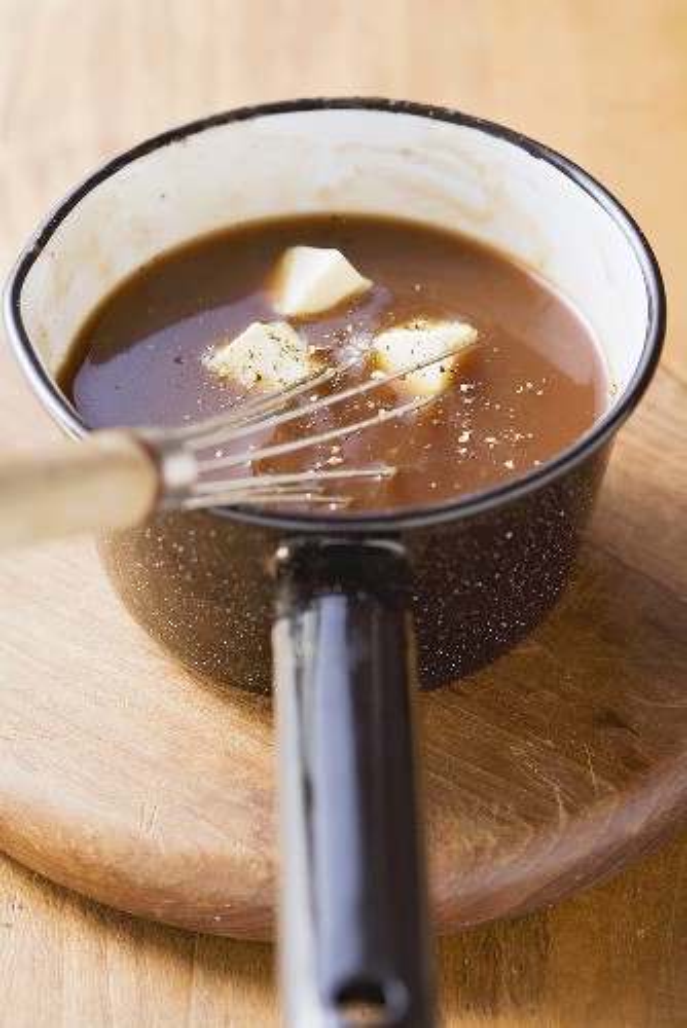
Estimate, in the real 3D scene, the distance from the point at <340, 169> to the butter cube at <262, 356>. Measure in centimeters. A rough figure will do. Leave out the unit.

7

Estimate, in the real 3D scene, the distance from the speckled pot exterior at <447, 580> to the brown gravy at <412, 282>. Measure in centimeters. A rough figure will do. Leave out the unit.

11

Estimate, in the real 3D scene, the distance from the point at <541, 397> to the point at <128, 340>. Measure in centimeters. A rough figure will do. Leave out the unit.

10

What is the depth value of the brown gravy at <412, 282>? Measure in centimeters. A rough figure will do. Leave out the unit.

55

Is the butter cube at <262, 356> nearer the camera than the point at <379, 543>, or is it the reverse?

point at <379, 543>

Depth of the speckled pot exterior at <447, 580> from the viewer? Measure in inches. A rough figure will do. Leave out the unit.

18

